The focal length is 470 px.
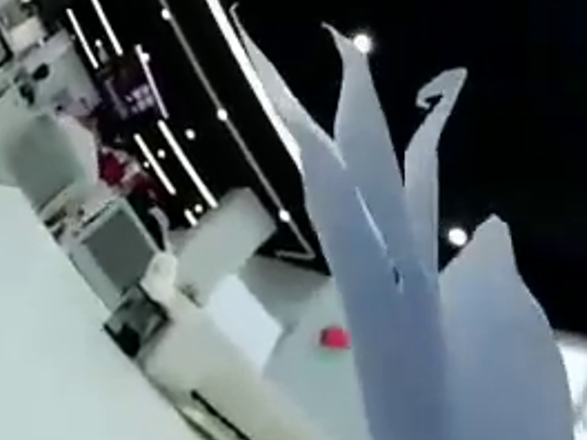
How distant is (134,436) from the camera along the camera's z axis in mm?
420

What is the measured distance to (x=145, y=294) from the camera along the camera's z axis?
2.564ft

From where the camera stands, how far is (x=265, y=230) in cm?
578.0

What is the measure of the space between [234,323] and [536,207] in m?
2.597

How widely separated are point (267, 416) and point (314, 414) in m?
0.493

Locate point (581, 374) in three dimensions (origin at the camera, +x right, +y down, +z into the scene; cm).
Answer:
(198.5, 106.3, 268.8)

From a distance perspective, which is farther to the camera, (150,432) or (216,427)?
(216,427)

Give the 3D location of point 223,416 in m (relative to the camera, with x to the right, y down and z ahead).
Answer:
(-0.156, 0.355, 0.848)

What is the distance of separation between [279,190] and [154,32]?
268.9cm

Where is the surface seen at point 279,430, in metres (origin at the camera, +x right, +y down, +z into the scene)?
(-0.049, 0.397, 0.863)

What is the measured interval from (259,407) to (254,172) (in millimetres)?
5139

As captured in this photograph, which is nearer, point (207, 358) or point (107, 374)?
point (107, 374)

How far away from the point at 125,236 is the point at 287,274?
11.346 feet

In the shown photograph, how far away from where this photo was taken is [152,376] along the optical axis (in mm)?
762

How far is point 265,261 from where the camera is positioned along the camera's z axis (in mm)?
6125

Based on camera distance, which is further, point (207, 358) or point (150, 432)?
point (207, 358)

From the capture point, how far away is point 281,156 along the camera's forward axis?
5.390 metres

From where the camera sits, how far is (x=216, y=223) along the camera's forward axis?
18.553 ft

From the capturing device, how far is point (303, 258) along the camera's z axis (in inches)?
227.20

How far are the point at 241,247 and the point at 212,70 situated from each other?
210.7cm

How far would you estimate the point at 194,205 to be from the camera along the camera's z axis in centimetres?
635.8
